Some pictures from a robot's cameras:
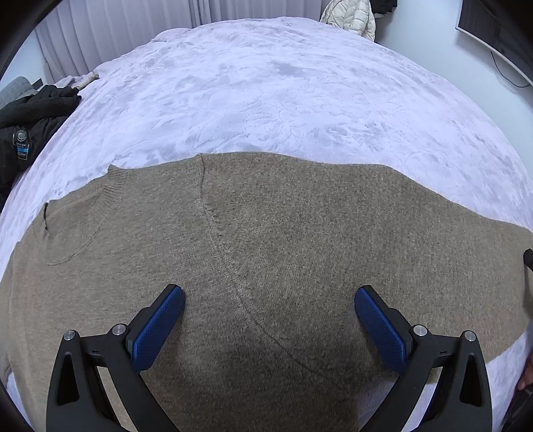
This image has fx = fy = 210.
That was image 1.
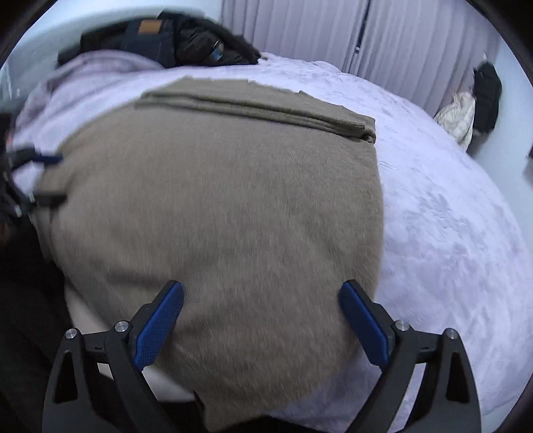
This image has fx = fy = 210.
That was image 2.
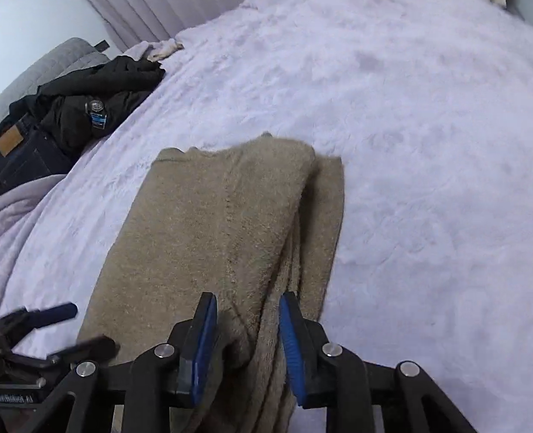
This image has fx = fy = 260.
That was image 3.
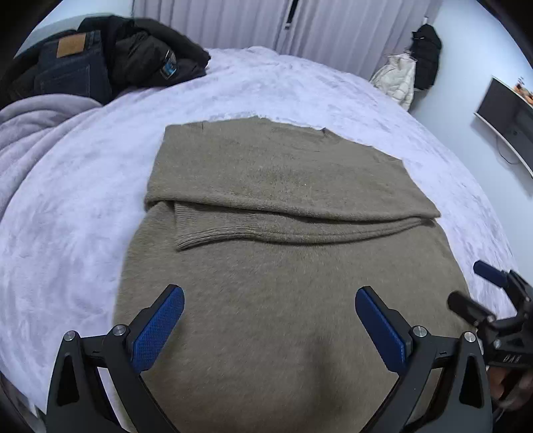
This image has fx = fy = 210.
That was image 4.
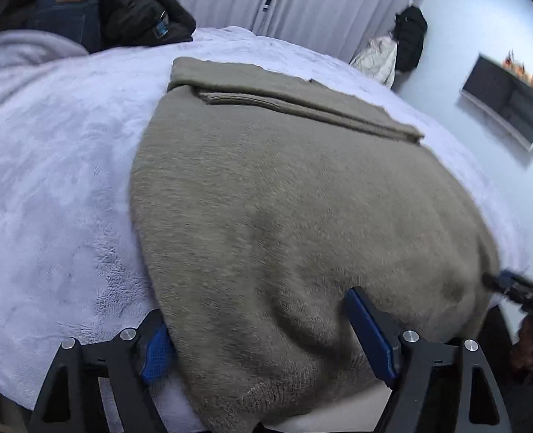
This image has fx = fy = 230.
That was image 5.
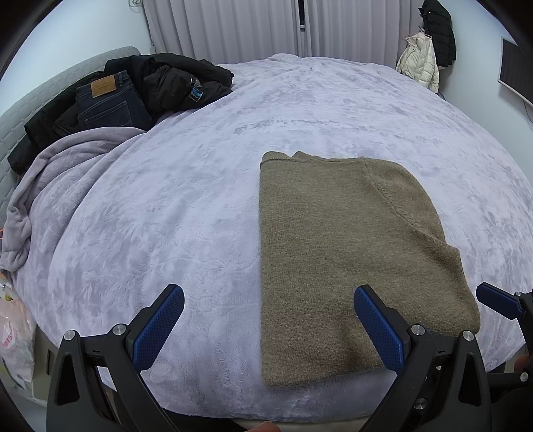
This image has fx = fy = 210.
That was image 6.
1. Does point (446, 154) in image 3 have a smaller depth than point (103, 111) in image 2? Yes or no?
yes
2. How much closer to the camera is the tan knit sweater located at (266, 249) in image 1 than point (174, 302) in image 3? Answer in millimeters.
58 mm
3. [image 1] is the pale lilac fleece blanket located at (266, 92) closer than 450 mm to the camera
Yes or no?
yes
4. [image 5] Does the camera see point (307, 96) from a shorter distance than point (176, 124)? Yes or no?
no
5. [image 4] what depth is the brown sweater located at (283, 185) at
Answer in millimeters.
232 mm
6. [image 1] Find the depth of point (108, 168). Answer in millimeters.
157 mm
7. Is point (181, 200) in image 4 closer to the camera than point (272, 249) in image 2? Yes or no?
no
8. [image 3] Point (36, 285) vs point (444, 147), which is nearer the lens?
point (444, 147)
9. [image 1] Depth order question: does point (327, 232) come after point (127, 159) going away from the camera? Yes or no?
no
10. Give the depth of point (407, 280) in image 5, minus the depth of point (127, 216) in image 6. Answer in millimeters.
-169 mm
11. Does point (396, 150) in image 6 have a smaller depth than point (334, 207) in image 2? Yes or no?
no
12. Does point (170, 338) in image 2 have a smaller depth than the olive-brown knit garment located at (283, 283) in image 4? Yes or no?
yes
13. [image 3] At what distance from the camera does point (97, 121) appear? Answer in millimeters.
551 mm
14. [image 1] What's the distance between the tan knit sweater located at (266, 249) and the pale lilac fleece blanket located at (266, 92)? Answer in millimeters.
183 mm
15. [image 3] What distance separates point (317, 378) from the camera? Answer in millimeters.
68 mm
